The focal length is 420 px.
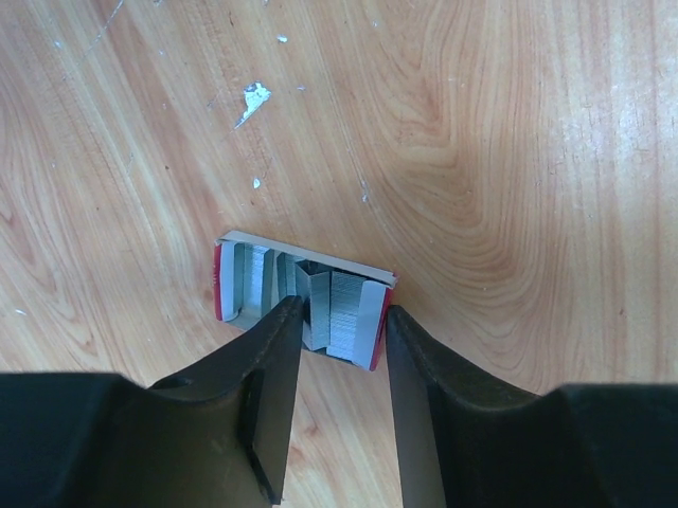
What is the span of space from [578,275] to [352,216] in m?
0.074

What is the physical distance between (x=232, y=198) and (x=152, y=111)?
4.2cm

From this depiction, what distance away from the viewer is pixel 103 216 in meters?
0.177

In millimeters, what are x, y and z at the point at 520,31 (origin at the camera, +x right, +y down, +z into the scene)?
(45, -59, 106)

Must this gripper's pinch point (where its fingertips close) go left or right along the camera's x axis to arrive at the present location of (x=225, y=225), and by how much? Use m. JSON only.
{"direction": "left", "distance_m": 0.046}

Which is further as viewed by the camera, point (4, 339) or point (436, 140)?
point (4, 339)

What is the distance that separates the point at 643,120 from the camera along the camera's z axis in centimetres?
10.5

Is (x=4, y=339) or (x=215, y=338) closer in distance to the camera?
(x=215, y=338)

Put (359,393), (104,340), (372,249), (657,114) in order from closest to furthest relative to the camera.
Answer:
1. (657,114)
2. (372,249)
3. (359,393)
4. (104,340)

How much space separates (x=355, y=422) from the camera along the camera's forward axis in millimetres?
181

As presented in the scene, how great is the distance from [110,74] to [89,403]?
0.501 feet

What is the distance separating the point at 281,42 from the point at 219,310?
0.335 feet

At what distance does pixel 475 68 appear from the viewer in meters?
0.112

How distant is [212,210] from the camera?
6.23 inches

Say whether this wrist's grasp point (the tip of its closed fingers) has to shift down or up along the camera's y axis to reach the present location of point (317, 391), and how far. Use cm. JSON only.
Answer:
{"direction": "down", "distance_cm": 4.0}

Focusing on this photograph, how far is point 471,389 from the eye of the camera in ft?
0.237

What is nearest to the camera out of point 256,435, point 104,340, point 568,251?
point 256,435

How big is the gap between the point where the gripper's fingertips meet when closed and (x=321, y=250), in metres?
0.023

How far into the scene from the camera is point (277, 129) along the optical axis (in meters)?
0.137

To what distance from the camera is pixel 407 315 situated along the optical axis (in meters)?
0.125

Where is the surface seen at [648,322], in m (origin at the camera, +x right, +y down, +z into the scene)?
(0.093, 0.020, 0.126)

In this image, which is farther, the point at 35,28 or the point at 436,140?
the point at 35,28

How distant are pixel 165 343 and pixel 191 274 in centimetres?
4.6

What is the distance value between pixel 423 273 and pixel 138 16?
12.8 centimetres

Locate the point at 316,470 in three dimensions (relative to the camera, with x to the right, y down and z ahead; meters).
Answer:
(-0.014, 0.105, 0.203)

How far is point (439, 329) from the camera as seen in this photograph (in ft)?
0.490

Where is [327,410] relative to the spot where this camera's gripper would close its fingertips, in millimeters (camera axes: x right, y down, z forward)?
(-7, 49, 34)
